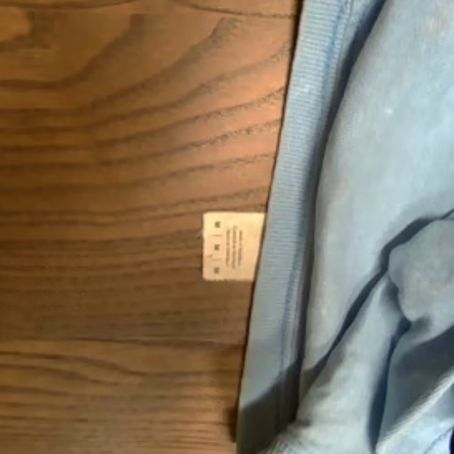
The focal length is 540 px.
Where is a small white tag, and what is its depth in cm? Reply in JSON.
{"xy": [230, 228], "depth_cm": 20.4}
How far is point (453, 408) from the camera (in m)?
0.182
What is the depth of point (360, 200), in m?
0.190
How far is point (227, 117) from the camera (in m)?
0.195
